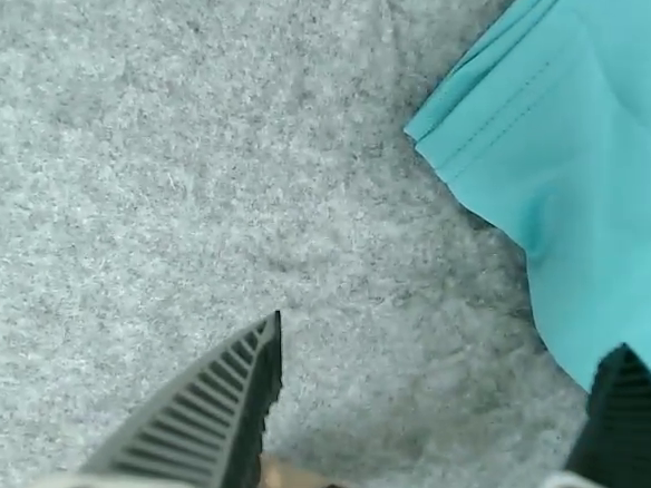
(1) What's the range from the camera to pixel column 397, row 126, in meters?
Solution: About 0.168 meters from the camera.
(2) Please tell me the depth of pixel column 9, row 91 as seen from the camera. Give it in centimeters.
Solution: The depth is 15.4 centimeters.
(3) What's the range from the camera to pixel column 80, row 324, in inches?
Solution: Its depth is about 7.5 inches.
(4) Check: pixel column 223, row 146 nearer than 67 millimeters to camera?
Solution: No
